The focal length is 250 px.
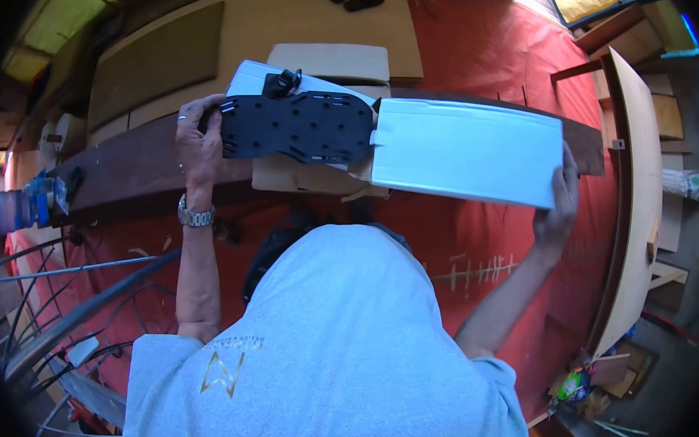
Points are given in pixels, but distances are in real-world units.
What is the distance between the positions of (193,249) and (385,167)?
0.333m

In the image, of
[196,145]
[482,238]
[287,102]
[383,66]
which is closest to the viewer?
[196,145]

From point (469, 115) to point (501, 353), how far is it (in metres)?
2.321

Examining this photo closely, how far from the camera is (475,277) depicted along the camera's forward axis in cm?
159.1

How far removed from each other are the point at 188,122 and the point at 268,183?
21.6 cm

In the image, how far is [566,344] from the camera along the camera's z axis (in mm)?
1814

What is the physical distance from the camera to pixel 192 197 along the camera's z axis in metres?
0.307

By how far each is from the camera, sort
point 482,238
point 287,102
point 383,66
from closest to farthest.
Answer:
point 287,102
point 383,66
point 482,238

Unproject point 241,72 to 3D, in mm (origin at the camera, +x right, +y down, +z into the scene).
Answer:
(-217, -292, 405)

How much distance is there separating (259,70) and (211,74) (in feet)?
3.318

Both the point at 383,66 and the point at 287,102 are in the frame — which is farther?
the point at 383,66

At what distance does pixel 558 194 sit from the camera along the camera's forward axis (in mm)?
274

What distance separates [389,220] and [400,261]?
3.548 feet

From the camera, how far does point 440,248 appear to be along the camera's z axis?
1.541 m

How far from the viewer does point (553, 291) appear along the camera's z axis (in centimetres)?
160.9

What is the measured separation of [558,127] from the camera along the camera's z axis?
27.9 cm

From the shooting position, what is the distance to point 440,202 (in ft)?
4.766

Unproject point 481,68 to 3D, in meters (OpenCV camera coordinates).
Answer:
(0.944, -1.077, 1.378)

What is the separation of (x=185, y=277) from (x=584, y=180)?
277.8 centimetres

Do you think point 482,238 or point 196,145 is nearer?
point 196,145

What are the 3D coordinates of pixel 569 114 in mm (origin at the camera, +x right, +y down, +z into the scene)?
(1926, -912, 1399)

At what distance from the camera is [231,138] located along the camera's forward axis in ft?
1.183
